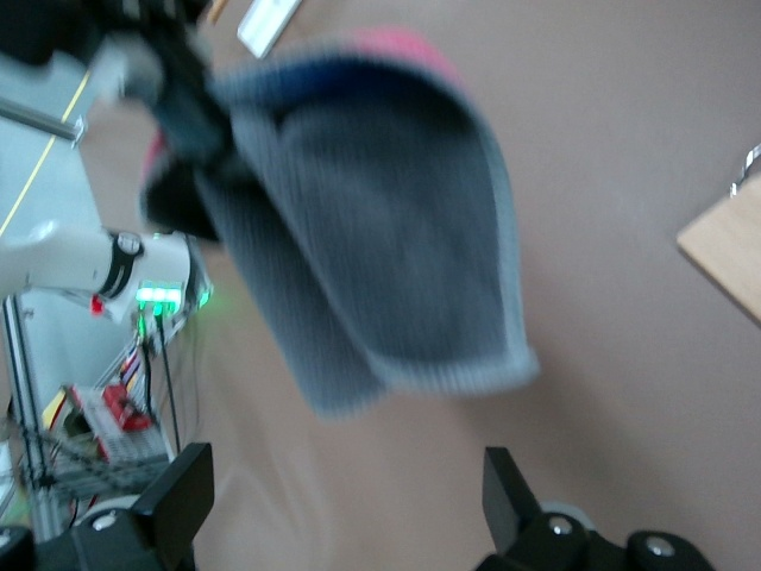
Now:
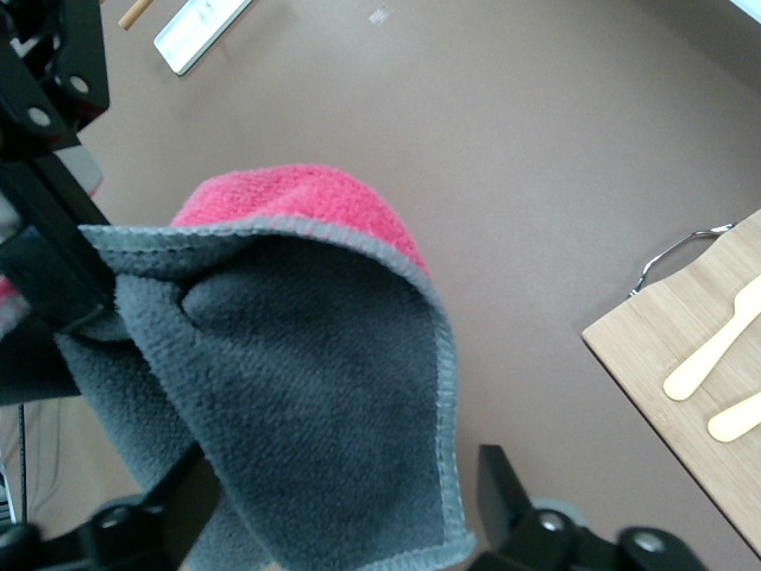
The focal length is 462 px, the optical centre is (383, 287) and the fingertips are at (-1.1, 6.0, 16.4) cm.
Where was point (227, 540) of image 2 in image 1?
[337, 362]
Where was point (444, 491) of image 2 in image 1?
[506, 312]
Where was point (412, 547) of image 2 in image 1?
[475, 354]
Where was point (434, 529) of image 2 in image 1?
[496, 343]
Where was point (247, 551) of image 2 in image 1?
[353, 376]
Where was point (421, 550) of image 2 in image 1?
[484, 356]
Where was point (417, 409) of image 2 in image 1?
[481, 235]
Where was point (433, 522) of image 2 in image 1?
[495, 337]
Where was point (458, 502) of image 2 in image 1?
[519, 323]
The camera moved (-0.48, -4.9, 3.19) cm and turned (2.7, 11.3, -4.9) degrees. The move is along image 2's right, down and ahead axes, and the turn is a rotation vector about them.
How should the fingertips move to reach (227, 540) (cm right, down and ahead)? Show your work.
In image 1: (337, 362)
Lens distortion: small
Without the rotation = (337, 362) rotated by (-2.7, -11.3, 4.9) degrees = (233, 380)
Parallax in y = 380 - 540 = -160 px
Pixels from centre = 380 - 287 = 93 px
Depth = (focal length * move down - pixels from centre * move ahead) / parallax = (462 * (-4.9) - 93 * 3.19) / (-160) = (-2263.8 - 296.67) / (-160) = -2560.47 / (-160) = 16.0 cm
Right of the camera: about -5.5 cm
Down from the camera: about 8.9 cm
Offset = (right, down, depth) - fingertips = (-5.5, 8.9, 16.0) - (-1.1, 6.0, 16.4) = (-4.4, 2.9, -0.4) cm
Would the fingertips close on that exact spot? no
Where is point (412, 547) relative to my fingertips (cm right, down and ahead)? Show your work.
In image 1: (475, 354)
Lens distortion: small
Without the rotation = (475, 354) rotated by (-2.7, -11.3, 4.9) degrees = (376, 379)
Parallax in y = 379 - 547 = -168 px
Pixels from centre = 379 - 287 = 92 px
Depth = (focal length * move down - pixels from centre * move ahead) / parallax = (462 * (-4.9) - 92 * 3.19) / (-168) = (-2263.8 - 293.48) / (-168) = -2557.28 / (-168) = 15.2 cm
Right of the camera: about 1.0 cm
Down from the camera: about 8.7 cm
Offset = (right, down, depth) - fingertips = (1.0, 8.7, 15.2) - (-1.1, 6.0, 16.4) = (2.1, 2.7, -1.2) cm
Would the fingertips close on that exact spot? no
